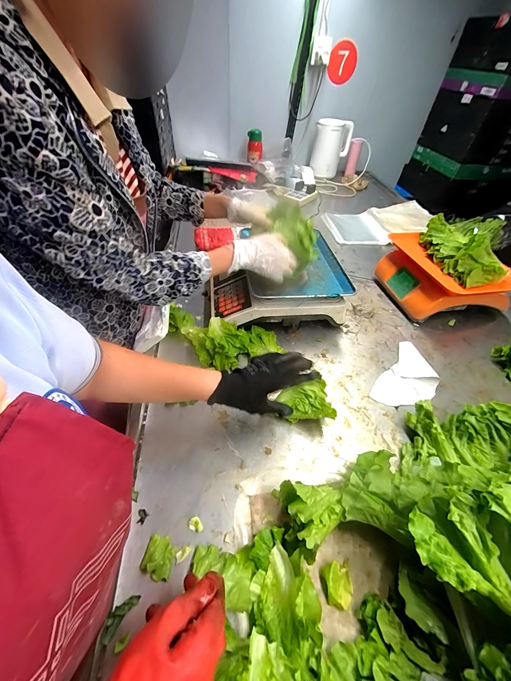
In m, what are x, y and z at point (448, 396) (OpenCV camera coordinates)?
(0.394, 0.114, 0.546)

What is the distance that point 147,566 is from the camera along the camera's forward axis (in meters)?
0.328

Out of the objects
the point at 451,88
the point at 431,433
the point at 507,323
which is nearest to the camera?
the point at 431,433

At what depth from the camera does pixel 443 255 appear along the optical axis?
2.178ft

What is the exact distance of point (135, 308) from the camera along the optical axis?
52.7cm

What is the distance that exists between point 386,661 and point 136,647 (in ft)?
0.846

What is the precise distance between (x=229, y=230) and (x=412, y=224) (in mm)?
741

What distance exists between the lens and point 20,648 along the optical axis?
0.490 ft

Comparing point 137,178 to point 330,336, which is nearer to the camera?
point 137,178

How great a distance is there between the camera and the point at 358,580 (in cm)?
34.1

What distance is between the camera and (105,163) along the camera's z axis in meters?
0.365

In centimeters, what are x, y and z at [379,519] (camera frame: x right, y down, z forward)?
(16.2, 23.4, 34.9)

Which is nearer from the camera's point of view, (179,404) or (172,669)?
(172,669)

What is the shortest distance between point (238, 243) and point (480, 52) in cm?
142.1

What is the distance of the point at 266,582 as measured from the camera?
12.71 inches

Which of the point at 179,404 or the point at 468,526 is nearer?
the point at 468,526

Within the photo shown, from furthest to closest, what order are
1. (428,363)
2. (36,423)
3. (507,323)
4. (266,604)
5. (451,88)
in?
(451,88) → (507,323) → (428,363) → (266,604) → (36,423)

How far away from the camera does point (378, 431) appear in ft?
1.591

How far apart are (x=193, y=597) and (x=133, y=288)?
381 millimetres

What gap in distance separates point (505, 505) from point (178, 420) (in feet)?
1.429

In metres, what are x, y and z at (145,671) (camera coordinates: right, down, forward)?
(-0.078, 0.237, 0.191)

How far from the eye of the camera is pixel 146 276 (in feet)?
1.386

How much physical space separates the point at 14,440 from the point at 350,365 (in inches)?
21.75
